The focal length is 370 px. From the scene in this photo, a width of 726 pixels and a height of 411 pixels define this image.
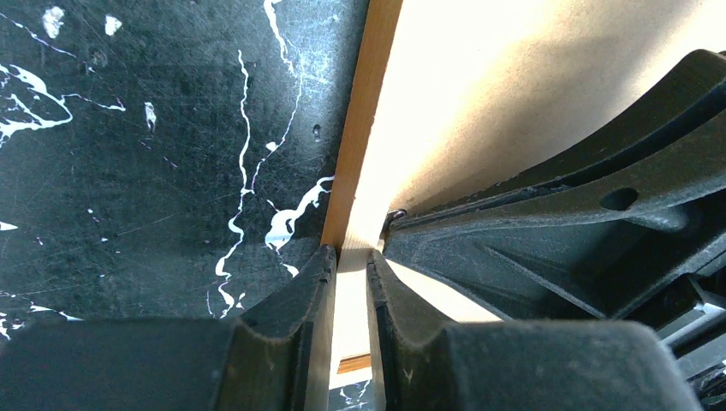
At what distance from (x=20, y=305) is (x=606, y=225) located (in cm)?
20.2

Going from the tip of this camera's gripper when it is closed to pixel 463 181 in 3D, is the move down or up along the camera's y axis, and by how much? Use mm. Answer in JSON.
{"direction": "up", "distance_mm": 29}

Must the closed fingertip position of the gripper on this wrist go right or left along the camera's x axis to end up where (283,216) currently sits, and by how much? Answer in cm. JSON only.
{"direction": "left", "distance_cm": 2.6}

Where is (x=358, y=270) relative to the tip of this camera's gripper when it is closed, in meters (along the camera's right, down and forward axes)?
(0.003, 0.008, 0.007)

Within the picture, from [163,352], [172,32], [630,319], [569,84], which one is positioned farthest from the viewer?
[569,84]

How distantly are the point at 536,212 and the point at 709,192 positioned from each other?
0.041 metres

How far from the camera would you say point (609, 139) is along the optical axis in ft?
0.401

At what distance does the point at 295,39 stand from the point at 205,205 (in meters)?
0.064

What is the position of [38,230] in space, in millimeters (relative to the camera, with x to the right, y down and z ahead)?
(-100, 7, 115)

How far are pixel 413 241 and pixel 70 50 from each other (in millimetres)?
116

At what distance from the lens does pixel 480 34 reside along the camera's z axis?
0.117 meters

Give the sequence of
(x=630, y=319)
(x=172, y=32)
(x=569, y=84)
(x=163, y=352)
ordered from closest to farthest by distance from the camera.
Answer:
1. (x=163, y=352)
2. (x=172, y=32)
3. (x=630, y=319)
4. (x=569, y=84)

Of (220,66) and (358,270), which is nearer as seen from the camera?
(220,66)

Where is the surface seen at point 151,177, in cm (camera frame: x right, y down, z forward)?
(-6.6, -1.0, 11.8)

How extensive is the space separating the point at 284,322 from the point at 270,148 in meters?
0.069

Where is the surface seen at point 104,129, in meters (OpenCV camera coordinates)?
(-0.072, -0.023, 0.104)

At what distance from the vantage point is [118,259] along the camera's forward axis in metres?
0.131

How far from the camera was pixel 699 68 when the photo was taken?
10.9cm

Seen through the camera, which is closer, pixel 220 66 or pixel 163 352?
pixel 163 352

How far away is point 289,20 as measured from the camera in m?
0.104

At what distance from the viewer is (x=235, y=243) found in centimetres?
14.6

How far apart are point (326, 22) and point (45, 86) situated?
0.076 meters

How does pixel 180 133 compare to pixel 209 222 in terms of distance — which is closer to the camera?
pixel 180 133

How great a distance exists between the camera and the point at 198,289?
0.154m

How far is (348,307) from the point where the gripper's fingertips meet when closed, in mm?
40

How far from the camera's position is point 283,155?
12.9 cm

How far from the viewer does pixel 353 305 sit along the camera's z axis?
6.95 inches
